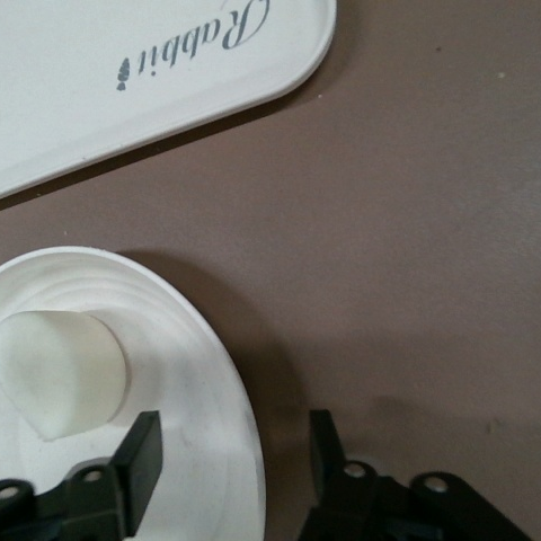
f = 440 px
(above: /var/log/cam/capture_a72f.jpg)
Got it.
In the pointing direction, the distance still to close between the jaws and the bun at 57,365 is 1.2 cm.
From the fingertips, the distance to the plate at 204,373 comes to 3.2 cm.
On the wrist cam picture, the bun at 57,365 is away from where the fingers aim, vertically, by 2.2 cm up.
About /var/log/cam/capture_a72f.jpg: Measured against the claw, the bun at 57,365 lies left.
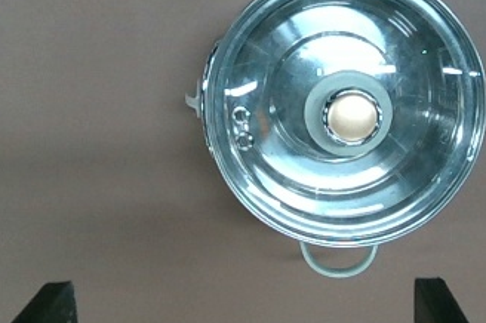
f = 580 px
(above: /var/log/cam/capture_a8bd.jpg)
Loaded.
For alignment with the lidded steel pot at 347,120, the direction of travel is right.
